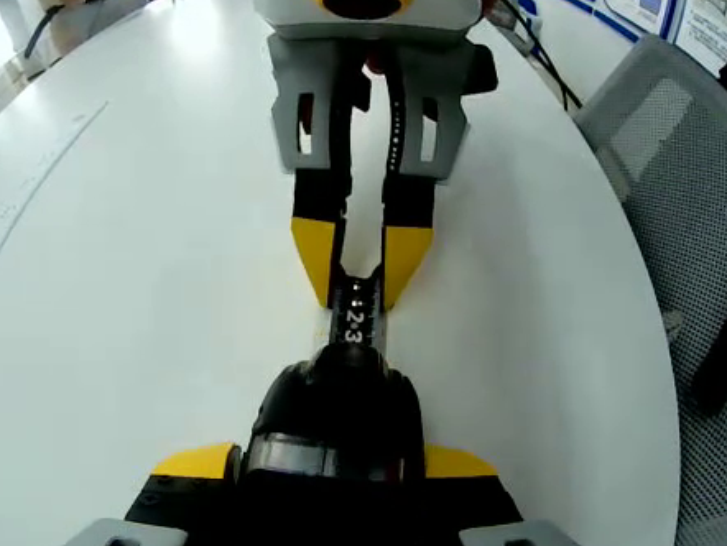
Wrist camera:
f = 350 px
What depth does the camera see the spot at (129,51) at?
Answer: 48.5 cm
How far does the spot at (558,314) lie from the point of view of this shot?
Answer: 18.5 cm
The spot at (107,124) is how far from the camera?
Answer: 30.6 cm
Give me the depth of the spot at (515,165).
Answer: 25.7 cm
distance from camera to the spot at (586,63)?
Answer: 166.1 cm
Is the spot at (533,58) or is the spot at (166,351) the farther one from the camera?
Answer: The spot at (533,58)
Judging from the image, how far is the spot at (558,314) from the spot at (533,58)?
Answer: 267.9 cm
